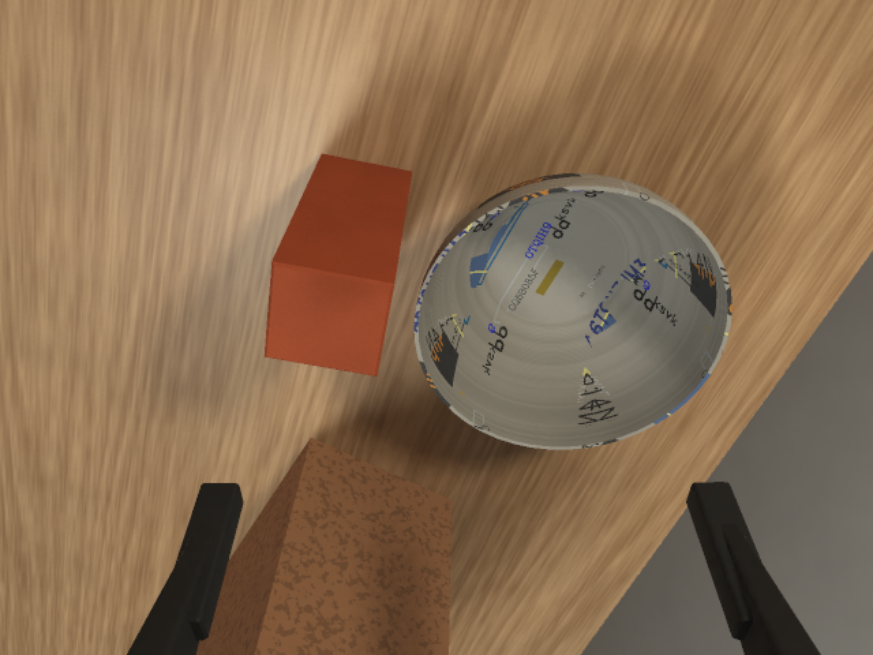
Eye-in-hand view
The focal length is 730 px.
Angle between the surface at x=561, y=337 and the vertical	44°
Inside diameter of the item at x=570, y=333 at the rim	9.4 cm
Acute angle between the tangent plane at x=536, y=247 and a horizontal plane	0°
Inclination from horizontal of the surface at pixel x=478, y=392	72°
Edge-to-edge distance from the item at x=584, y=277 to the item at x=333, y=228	0.8 cm
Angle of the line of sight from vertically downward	33°
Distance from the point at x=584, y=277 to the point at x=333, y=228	10.4 cm
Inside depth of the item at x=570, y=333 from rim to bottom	4.4 cm
